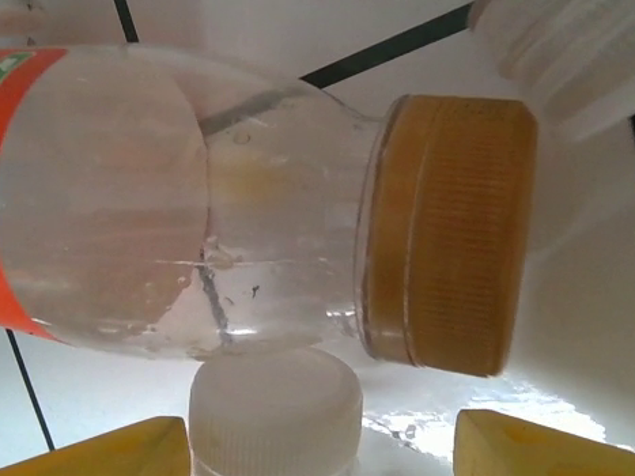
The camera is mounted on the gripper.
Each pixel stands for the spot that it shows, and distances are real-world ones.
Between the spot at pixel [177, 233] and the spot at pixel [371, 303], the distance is 2.8 centimetres.
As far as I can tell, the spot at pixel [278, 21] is 11.3 centimetres from the camera.
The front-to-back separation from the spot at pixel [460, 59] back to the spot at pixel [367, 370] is 2.4 centimetres.
